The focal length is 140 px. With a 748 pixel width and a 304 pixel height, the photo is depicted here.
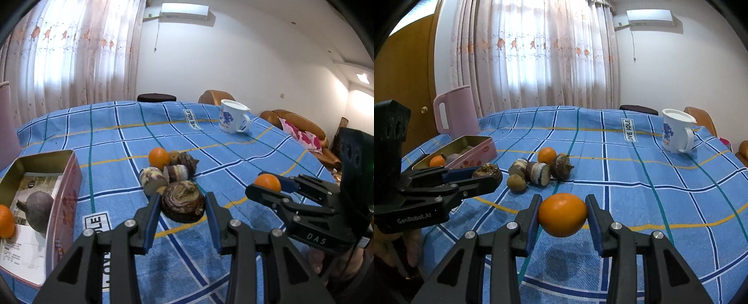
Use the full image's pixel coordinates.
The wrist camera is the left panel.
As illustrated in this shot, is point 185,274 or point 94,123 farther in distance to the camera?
point 94,123

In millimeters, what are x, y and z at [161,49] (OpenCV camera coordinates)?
(-370, -1915, 1935)

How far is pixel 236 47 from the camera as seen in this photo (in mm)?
1827

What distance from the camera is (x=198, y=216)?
108 millimetres

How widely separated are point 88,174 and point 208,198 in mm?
198

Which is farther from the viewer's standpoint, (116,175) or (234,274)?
(116,175)

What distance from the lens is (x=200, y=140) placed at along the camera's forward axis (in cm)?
36.4

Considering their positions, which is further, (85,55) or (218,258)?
(85,55)

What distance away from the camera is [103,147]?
0.27 meters

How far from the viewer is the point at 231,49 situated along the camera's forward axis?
6.131 ft

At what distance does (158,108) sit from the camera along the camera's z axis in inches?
16.65

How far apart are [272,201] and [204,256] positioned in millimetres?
88

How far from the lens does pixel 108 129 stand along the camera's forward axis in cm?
34.5

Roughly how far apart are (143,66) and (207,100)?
147.3 cm

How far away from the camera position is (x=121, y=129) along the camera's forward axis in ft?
1.17

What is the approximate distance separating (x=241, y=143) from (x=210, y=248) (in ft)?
1.10

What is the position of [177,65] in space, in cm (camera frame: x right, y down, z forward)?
(-8.9, -164.1, 209.8)
